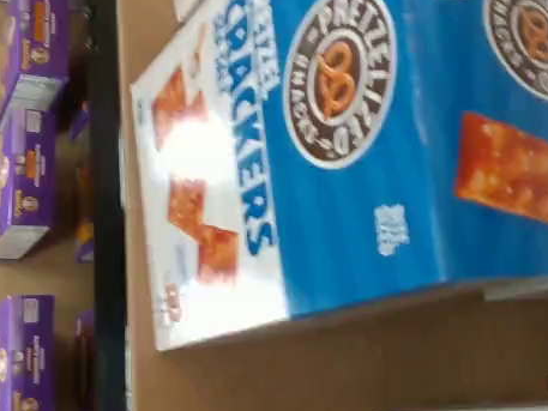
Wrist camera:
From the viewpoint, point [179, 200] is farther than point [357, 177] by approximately 4.4 in.
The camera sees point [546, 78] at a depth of 8.1 in.
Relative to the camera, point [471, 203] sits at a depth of 7.2 in.
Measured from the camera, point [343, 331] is 16.0 in away.
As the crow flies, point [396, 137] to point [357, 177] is 0.8 in.
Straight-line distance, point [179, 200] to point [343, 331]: 5.4 in.
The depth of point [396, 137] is 7.7 in.
